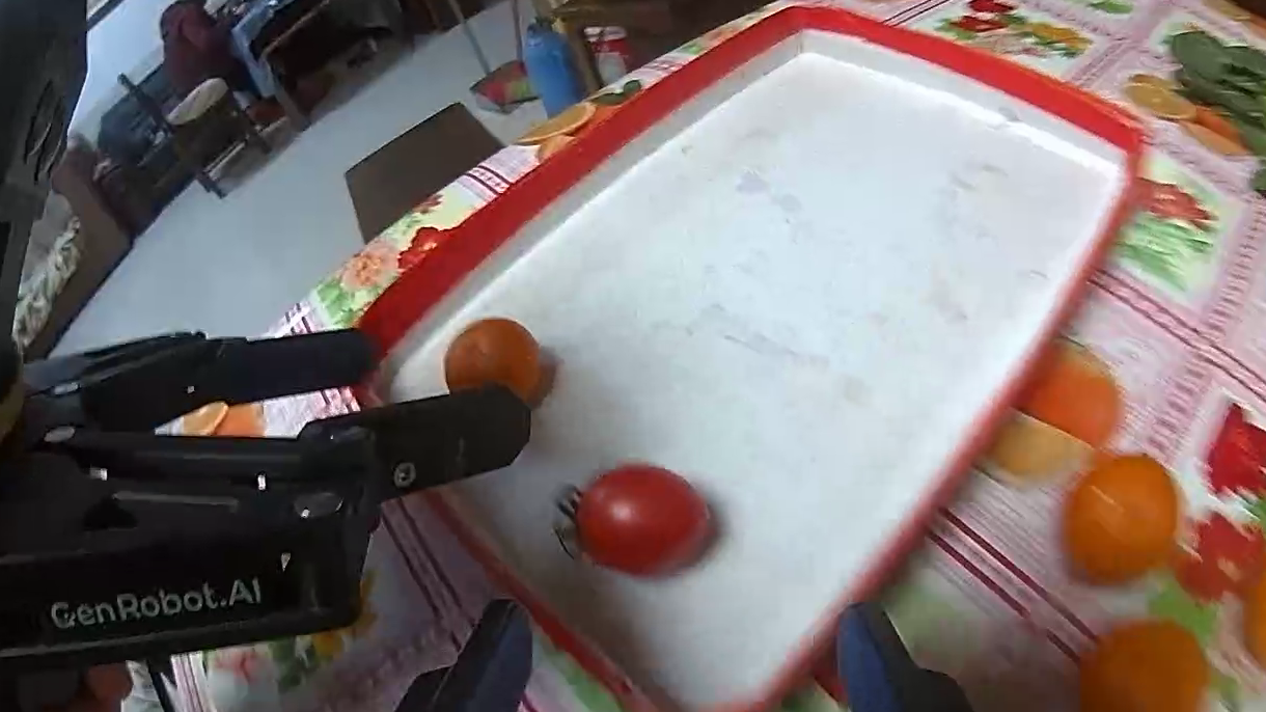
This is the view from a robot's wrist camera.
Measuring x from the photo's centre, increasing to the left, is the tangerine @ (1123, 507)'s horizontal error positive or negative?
Negative

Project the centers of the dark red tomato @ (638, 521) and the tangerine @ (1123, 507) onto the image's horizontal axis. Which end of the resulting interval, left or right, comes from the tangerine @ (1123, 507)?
Right

